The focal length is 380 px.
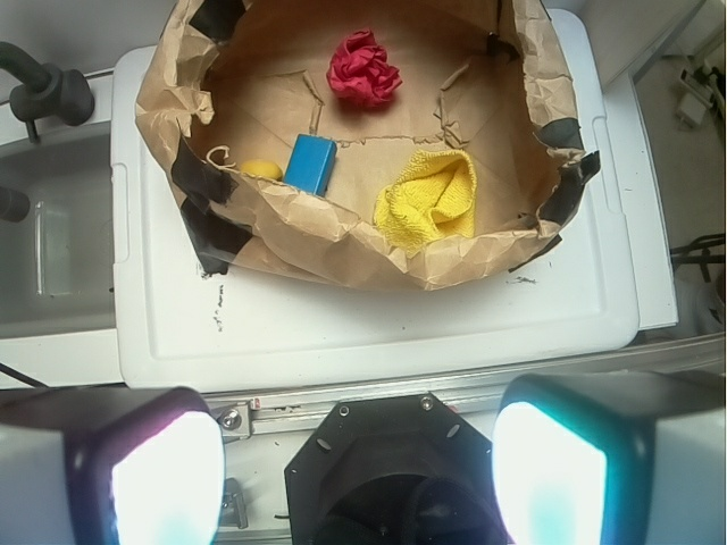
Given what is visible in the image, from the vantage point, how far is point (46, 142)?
321mm

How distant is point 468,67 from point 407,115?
0.06 meters

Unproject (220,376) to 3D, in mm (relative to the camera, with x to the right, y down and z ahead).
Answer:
(-96, 76, 288)

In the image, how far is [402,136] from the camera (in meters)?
0.30

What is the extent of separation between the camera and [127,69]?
310 mm

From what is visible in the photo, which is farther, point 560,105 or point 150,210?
point 150,210

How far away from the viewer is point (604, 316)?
0.944 feet

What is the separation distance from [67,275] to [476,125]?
369 millimetres

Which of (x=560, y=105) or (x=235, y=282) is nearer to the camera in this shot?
(x=560, y=105)

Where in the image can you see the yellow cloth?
[429, 202]

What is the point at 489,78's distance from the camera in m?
0.29

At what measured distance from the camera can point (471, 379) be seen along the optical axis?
0.936ft

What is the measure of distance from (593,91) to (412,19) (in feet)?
0.54

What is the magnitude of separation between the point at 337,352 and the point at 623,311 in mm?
230

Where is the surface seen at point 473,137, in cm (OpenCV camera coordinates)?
(10.2, -11.2, 29.5)

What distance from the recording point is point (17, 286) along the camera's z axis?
0.32 metres

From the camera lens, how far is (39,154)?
322 mm
